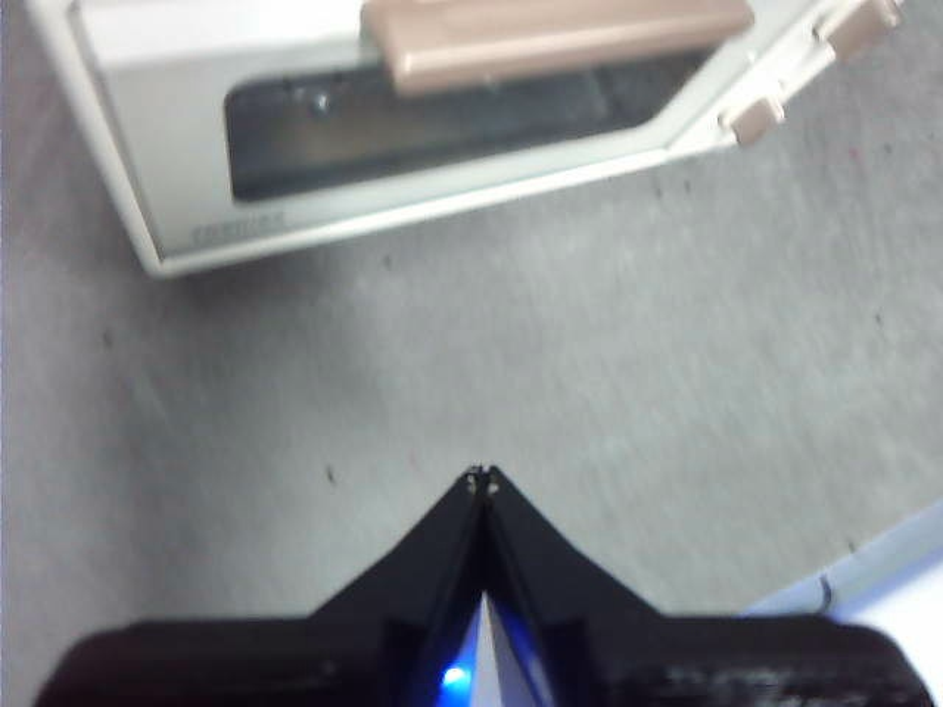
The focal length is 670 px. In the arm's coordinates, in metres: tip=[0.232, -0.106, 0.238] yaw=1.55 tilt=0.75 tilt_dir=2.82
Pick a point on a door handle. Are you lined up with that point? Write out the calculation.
Door handle: pixel (553, 37)
Where the gripper would land if lowered straight down: (363, 568)
Error right in the picture ≈ 0.030 m
Error up in the picture ≈ 0.149 m
Picture right, in the arm's axes = (cos(yaw), sin(yaw)) = (cos(1.55), sin(1.55)) = (0.021, 1.000)
Picture up, in the arm's axes = (-sin(yaw), cos(yaw)) = (-1.000, 0.021)
Move = error right * picture right + error up * picture up = 0.030 * (0.021, 1.000) + 0.149 * (-1.000, 0.021) = (-0.148, 0.033) m
Goal = tip + move = (0.232, -0.106) + (-0.148, 0.033) = (0.084, -0.073) m
Length of the move = sqrt((-0.148)^2 + 0.033^2) = 0.152 m
Lined up (within 0.02 m)? 0.152 >= 0.02, so no
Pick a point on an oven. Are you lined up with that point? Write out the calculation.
Oven: pixel (177, 31)
Where the gripper would land if lowered straight down: (363, 568)
Error right in the picture ≈ -0.077 m
Error up in the picture ≈ 0.130 m
Picture right, in the arm's axes = (cos(yaw), sin(yaw)) = (cos(1.55), sin(1.55)) = (0.021, 1.000)
Picture up, in the arm's axes = (-sin(yaw), cos(yaw)) = (-1.000, 0.021)
Move = error right * picture right + error up * picture up = -0.077 * (0.021, 1.000) + 0.130 * (-1.000, 0.021) = (-0.132, -0.074) m
Goal = tip + move = (0.232, -0.106) + (-0.132, -0.074) = (0.100, -0.180) m
Length of the move = sqrt((-0.132)^2 + (-0.074)^2) = 0.151 m
Lined up (within 0.02 m)? 0.151 >= 0.02, so no
